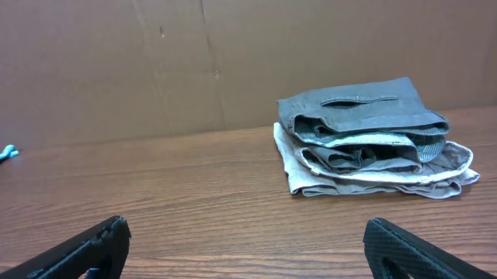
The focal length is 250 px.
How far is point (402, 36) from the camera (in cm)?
54.9
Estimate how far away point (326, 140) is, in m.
0.359
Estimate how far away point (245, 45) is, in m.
0.569
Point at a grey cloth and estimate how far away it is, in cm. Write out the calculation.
Position in the image: (330, 115)
Opposite edges: (282, 99), (448, 124)
Apparent span = sqrt((448 - 282)**2 + (124 - 99)**2) = 168 px
Physical span ~ 26.8 cm
Depth = focal length * physical span / apparent span = 250 * 26.8 / 168 = 39.9 cm
